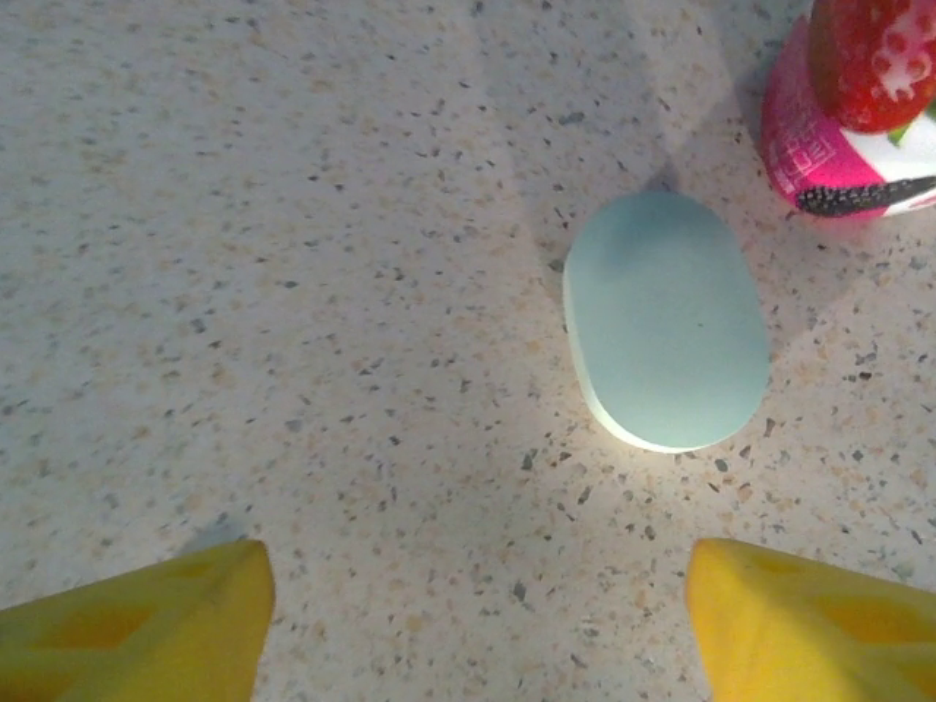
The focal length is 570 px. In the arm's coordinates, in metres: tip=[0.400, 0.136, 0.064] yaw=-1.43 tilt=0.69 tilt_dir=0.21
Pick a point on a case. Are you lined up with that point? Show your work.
Case: at (666, 322)
Where the gripper would land if lowered vertically: (489, 542)
Error right in the image: about 0.041 m
Error up in the image: about 0.048 m
Image right, in the arm's axes = (cos(yaw), sin(yaw)) = (cos(-1.43), sin(-1.43)) = (0.140, -0.990)
Image up, in the arm's axes = (-sin(yaw), cos(yaw)) = (0.990, 0.140)
Move = error right * image right + error up * image up = 0.041 * (0.140, -0.990) + 0.048 * (0.990, 0.140) = (0.053, -0.034) m
New position = tip + move = (0.400, 0.136) + (0.053, -0.034) = (0.453, 0.102) m
Distance to move = sqrt(0.053^2 + (-0.034)^2) = 0.063 m
Lined up (within 0.02 m)? 0.063 >= 0.02, so no
